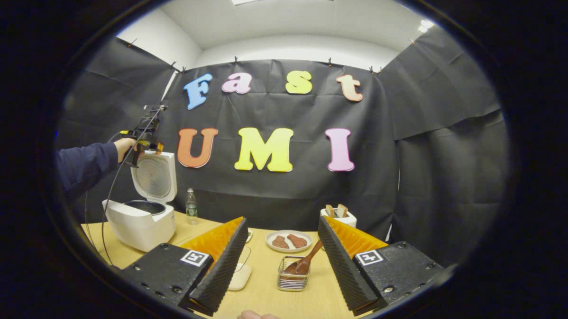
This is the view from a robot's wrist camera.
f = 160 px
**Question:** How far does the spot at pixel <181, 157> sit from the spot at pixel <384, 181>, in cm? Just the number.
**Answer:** 136.4

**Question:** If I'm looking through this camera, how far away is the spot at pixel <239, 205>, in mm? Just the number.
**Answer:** 847

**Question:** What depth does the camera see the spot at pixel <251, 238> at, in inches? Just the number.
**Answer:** 23.7

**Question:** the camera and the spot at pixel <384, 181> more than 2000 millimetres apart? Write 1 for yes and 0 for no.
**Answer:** 0

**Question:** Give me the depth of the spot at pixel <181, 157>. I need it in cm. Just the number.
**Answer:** 84.1

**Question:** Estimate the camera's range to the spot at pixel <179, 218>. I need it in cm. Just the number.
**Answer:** 66.8

